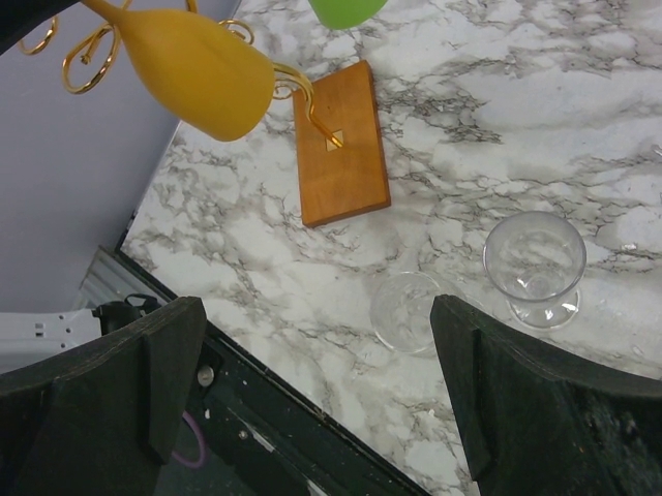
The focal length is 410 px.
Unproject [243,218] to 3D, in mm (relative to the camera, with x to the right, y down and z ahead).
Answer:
(-138, -48, 621)

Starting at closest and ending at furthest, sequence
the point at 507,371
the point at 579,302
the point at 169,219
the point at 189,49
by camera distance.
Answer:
the point at 507,371
the point at 189,49
the point at 579,302
the point at 169,219

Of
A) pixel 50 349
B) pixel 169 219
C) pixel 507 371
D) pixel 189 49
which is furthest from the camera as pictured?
pixel 169 219

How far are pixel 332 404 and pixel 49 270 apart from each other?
57.8 centimetres

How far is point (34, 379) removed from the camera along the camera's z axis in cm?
7.4

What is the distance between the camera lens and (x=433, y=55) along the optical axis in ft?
1.728

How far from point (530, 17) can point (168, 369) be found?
554mm

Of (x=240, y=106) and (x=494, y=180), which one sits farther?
(x=494, y=180)

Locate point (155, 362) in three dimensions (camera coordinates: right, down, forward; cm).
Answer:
(-4.7, 3.0, 10.8)

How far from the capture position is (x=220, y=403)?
22.31 inches

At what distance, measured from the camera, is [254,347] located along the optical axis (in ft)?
1.841

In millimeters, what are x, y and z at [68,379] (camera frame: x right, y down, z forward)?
(-49, 24, 74)

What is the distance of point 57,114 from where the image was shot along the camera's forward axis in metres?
0.636

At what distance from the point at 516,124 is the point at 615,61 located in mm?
112

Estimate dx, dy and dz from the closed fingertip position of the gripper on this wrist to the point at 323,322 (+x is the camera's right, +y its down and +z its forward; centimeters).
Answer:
(-0.7, 7.3, 37.0)

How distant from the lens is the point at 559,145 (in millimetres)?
432

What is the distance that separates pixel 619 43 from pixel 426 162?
23.0cm

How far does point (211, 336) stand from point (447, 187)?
0.394 metres

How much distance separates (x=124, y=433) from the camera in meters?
0.092

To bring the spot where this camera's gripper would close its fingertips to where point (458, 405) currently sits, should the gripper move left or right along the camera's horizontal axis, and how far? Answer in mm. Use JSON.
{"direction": "right", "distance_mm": 43}

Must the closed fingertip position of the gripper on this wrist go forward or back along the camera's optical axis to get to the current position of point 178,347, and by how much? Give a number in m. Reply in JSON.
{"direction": "back", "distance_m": 0.026}

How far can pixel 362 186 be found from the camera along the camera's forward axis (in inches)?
20.13

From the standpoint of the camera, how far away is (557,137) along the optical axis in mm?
435

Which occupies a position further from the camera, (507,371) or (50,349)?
(50,349)

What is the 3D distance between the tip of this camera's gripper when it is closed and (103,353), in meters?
0.075

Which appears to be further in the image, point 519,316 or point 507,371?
point 519,316

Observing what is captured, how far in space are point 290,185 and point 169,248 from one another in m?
0.252
